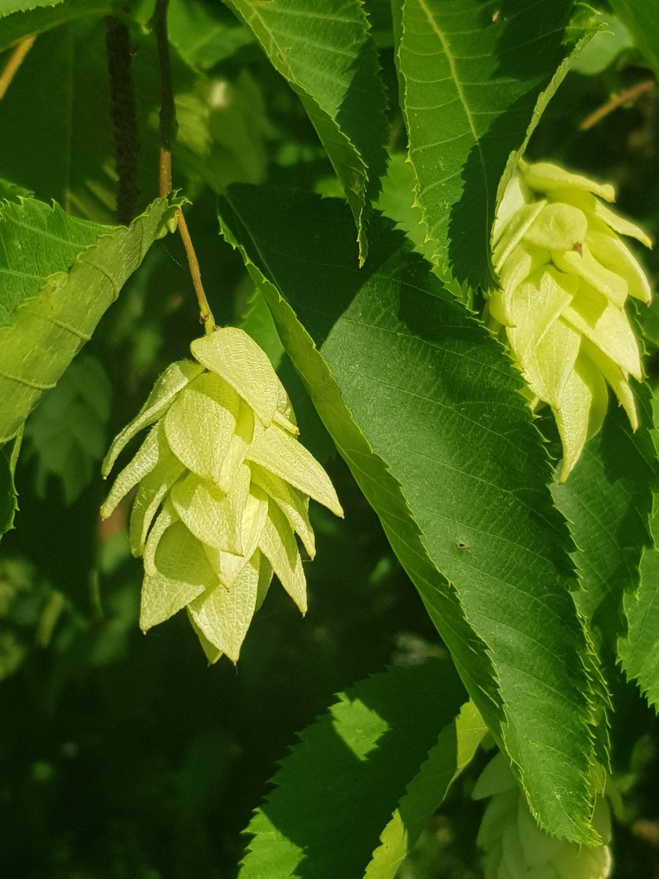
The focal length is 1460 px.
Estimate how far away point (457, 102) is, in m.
0.189
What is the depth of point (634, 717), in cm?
26.1
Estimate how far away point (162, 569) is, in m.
0.179
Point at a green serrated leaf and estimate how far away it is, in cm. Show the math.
Position in the image: (440, 472)
Opposite edges: (300, 195), (590, 837)
Size in pixels = sqrt((590 - 300)**2 + (837 - 195)**2) = 704 px
True size ~ 9.2 cm
Depth = focal length * true size / size in pixels = 1460 * 9.2 / 704 = 19.1 cm
